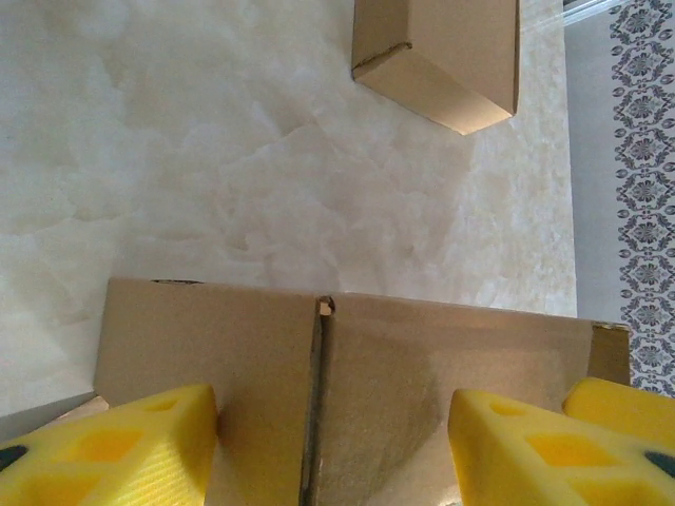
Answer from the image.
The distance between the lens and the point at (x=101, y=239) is 0.186m.
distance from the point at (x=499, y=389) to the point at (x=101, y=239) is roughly 0.173m
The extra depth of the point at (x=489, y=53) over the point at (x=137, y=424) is 0.253m.
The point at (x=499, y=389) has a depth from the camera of 0.126m.
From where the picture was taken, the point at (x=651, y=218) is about 0.583m away.
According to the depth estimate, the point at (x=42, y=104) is 0.172m from the camera.
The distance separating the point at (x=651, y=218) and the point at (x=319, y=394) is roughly 0.683m.
